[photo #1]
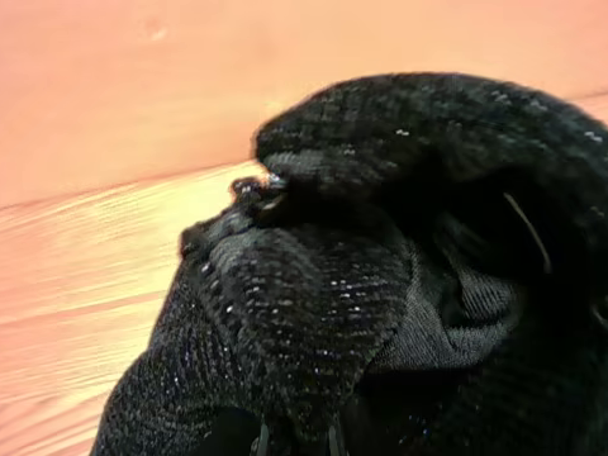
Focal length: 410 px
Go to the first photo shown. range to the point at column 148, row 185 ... 550 mm
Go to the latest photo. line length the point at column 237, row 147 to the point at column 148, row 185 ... 132 mm
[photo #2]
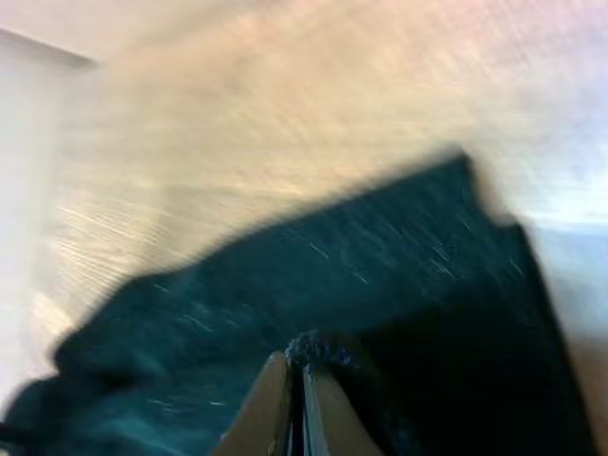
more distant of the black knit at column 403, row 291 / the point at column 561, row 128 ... The black knit at column 403, row 291
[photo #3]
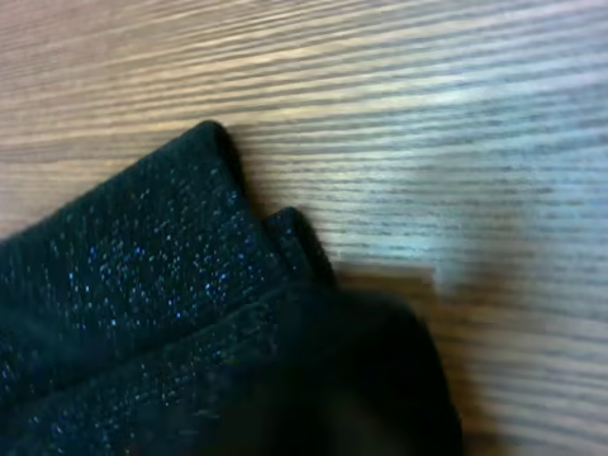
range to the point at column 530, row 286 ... 117 mm
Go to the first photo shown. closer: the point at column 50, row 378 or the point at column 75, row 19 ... The point at column 75, row 19
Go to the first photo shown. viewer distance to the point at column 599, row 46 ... 524 mm
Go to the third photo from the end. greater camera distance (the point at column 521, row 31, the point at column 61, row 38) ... The point at column 521, row 31
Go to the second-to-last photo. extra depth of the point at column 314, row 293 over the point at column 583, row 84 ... 65 mm
